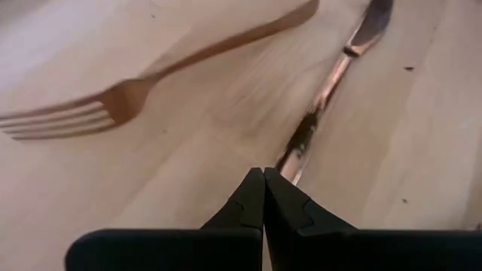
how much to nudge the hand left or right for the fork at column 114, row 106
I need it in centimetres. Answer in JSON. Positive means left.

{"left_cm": 7.6}

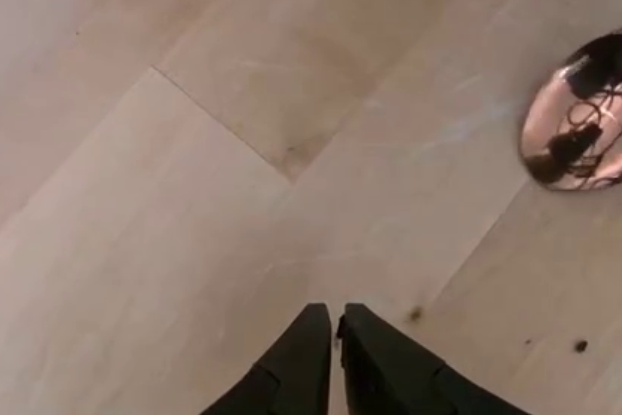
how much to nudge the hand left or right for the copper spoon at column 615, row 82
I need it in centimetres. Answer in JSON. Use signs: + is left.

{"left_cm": -7.1}

